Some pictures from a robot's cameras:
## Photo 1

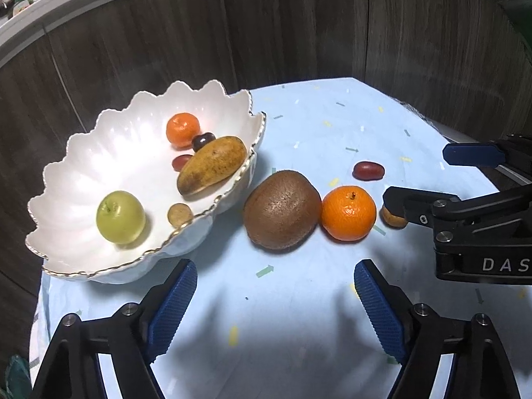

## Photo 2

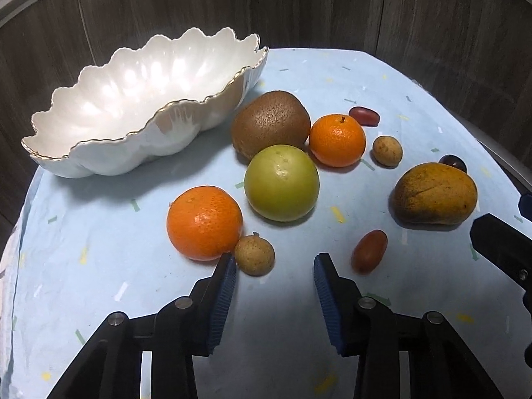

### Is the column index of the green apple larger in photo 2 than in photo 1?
yes

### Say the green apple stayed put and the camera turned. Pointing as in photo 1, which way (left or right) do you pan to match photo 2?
left

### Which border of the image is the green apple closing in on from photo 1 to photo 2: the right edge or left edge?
right edge

